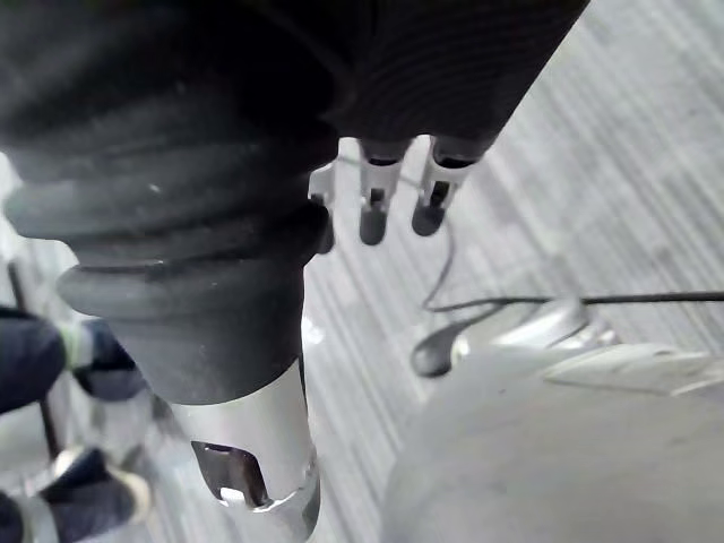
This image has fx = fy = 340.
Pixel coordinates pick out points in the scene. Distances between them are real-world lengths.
dist the point at x=683, y=315 to the point at x=539, y=25 ... 67.8 centimeters
dist the point at x=615, y=287 to the point at x=132, y=252 ... 68.4 centimeters
dist the point at x=126, y=496 to the point at x=584, y=91 ... 114.7 centimeters
